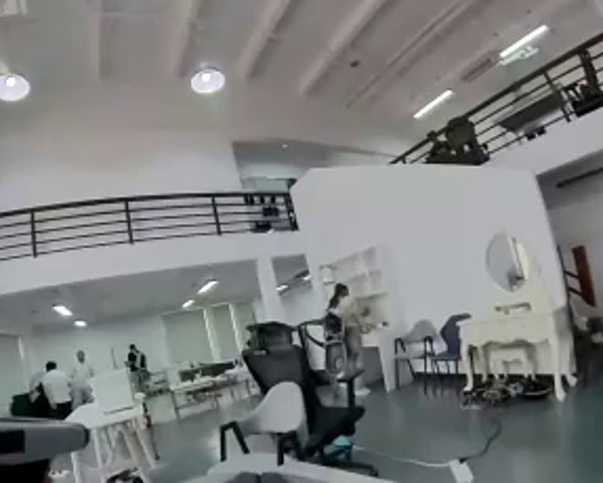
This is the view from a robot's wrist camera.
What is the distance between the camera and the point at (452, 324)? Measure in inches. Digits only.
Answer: 138.6
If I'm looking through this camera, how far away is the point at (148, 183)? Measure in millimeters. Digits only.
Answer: 5203
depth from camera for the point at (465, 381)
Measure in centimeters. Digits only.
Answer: 341.9
